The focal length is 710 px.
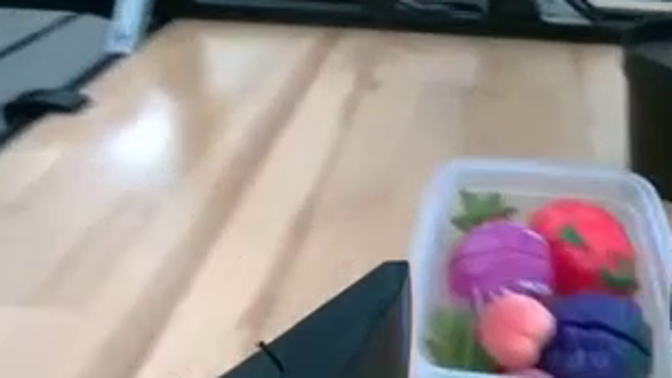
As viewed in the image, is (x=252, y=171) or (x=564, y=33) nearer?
(x=252, y=171)

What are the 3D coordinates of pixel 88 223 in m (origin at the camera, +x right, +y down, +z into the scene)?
(-0.142, 0.020, 0.450)

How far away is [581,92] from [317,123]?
0.234m

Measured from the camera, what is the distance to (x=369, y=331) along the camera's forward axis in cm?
8.0

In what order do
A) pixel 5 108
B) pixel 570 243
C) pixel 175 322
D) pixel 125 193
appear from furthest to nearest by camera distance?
pixel 5 108 → pixel 125 193 → pixel 175 322 → pixel 570 243

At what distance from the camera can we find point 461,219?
38.3 cm

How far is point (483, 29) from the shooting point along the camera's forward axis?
731 millimetres

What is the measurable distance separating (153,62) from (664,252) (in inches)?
19.69

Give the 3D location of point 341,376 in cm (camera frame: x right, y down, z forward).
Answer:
(0.1, 1.8, 7.0)

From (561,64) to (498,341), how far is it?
0.435 metres

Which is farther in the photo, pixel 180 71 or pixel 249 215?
pixel 180 71

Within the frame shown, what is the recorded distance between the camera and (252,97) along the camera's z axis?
601 millimetres

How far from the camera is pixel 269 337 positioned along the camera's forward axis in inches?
13.96

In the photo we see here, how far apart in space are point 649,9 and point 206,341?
624mm

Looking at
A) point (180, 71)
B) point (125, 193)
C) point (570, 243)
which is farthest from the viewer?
point (180, 71)

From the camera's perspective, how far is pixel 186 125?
559mm

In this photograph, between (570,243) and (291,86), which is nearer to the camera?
(570,243)

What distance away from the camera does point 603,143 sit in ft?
1.681

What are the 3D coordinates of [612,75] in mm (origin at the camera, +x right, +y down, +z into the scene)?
(260, -107, 627)

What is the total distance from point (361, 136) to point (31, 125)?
24.2 centimetres

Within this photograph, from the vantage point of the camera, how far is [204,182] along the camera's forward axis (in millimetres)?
485

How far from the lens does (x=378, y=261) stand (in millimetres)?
402

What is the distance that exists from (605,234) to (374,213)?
15.2 cm
